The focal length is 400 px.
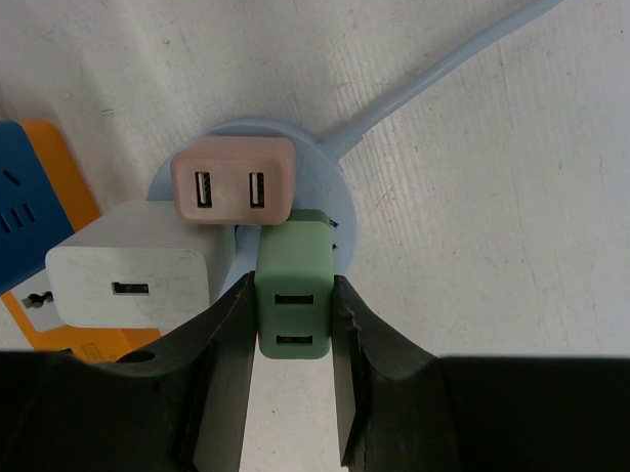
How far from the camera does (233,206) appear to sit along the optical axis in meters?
0.14

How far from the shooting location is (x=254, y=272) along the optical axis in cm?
14.2

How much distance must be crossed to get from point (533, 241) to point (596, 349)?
0.09 metres

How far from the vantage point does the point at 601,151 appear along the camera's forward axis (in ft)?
0.68

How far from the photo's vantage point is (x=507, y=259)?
0.747ft

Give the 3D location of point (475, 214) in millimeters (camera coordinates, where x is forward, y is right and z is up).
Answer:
(218, 88, 12)

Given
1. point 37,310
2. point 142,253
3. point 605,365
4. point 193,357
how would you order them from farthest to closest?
point 37,310 > point 142,253 > point 193,357 > point 605,365

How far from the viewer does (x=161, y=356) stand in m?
0.07

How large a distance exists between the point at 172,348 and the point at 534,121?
0.665 ft

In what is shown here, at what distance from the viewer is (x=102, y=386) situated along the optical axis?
4.0 centimetres

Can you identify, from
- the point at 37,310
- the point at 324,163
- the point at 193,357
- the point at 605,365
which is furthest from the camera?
the point at 37,310

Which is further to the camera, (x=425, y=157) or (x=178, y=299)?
(x=425, y=157)

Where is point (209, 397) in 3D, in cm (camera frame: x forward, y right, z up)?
(6.9, -1.8, -2.8)

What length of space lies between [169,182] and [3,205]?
0.202ft

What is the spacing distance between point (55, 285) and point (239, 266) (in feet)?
0.26

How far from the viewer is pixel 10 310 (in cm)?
19.8

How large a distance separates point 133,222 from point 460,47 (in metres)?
0.17

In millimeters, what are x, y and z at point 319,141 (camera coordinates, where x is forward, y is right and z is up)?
(203, 2, 48)

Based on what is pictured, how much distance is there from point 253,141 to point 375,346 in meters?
0.09

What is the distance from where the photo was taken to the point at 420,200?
0.705ft

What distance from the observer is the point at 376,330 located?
3.66 inches

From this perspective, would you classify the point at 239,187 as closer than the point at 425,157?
Yes

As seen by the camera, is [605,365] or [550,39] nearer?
[605,365]
